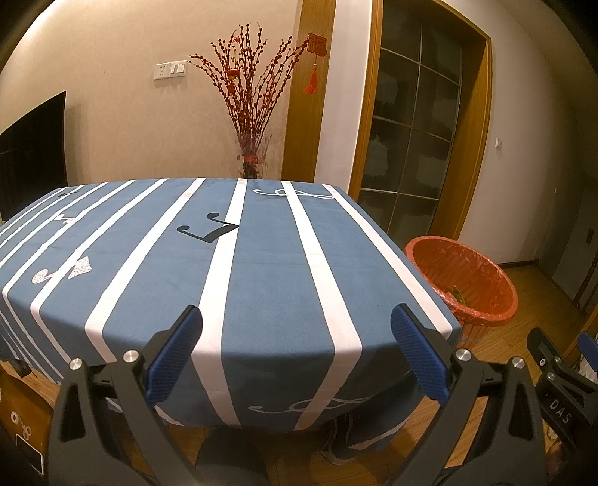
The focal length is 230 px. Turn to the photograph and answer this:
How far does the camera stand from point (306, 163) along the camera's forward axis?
41.95 inches

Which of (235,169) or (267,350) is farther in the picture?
(235,169)

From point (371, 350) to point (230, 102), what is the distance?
30.68 inches

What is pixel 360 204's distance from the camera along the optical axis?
5.134ft

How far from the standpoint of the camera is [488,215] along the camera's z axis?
4.788 ft

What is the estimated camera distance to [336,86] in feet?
2.94

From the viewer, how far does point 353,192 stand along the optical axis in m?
1.18

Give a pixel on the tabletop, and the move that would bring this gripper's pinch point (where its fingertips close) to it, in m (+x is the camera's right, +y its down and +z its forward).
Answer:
(269,284), offset (-0.032, 0.013, 0.137)

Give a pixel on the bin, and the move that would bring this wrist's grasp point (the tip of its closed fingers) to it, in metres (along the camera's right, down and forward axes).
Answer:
(467, 284), offset (0.433, 0.068, 0.329)

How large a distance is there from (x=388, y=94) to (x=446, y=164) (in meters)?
0.76

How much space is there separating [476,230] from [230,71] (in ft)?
6.67

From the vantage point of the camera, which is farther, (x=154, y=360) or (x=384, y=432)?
(x=384, y=432)

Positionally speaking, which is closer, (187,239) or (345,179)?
(187,239)

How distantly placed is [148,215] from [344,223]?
396 mm

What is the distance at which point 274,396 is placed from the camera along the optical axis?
215 millimetres

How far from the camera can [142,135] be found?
0.86 m

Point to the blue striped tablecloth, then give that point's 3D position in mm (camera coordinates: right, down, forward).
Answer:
(150,262), at (-201, 24, 267)

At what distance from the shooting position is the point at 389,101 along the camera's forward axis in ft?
3.97

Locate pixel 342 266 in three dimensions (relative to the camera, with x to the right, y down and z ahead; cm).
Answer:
(6.3, 3.1, 31.8)

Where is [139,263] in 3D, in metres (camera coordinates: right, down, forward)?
(-0.216, 0.026, 0.260)
